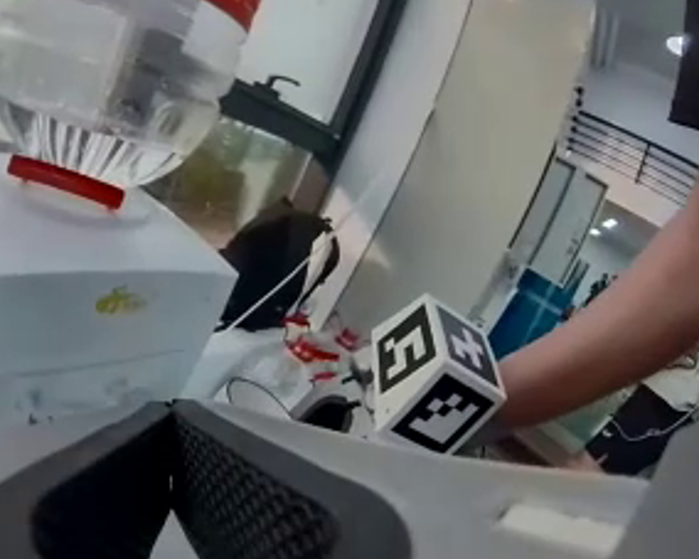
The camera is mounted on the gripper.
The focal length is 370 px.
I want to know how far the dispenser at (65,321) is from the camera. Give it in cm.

Roughly 23.4 cm.

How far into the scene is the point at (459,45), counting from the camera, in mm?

Maybe 1268 mm.

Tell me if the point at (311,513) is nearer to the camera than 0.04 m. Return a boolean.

false

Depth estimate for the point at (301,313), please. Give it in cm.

I'd say 134.7 cm.

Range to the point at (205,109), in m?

Estimated at 0.303 m.

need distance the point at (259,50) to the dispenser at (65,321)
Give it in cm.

I get 99.9 cm.

